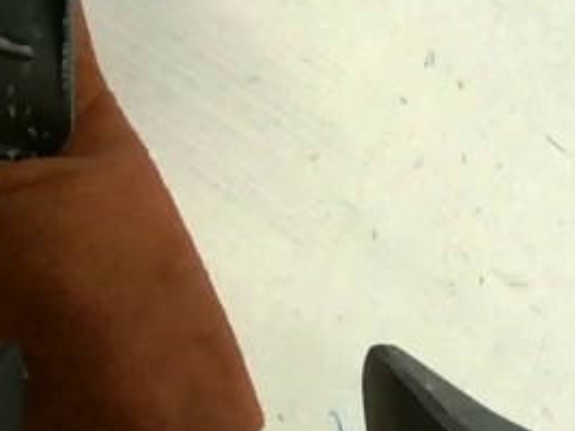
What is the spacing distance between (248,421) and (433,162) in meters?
0.138

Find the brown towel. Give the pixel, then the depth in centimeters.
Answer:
(121, 360), 15.9 centimeters

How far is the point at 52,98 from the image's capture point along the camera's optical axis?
0.170 metres

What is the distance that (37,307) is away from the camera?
15.5cm

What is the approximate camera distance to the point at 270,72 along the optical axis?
26.2 cm

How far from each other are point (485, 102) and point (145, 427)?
197 mm

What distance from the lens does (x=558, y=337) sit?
309 mm

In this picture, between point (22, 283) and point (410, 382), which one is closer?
point (410, 382)

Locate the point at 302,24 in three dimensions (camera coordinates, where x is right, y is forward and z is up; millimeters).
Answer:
(4, 272, 60)

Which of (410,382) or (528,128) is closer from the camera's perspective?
(410,382)

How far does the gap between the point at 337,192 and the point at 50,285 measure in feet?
0.420

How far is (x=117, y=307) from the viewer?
163mm

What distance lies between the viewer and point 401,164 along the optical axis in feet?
0.930

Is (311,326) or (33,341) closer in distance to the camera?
(33,341)

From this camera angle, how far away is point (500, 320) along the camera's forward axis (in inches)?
11.63

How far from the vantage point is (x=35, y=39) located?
155 mm

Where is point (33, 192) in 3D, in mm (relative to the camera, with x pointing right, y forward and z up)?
(-50, 162, 4)

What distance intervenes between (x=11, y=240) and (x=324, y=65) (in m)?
0.143
